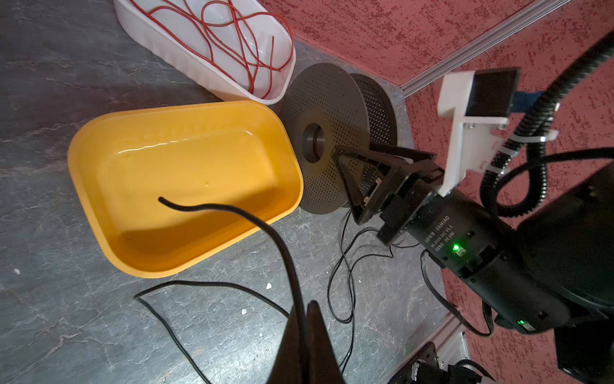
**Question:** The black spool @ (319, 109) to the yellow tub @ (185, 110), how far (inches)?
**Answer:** I get 6.8 in.

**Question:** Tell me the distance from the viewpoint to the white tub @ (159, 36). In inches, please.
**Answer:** 10.5 in from the camera.

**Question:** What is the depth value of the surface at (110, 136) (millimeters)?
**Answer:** Somewhere near 235 mm.

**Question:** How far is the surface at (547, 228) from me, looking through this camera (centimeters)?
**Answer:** Its depth is about 12.9 cm.

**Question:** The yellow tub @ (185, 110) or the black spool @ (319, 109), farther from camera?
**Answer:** The farther one is the black spool.

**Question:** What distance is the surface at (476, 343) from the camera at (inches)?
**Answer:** I'd estimate 26.5 in.

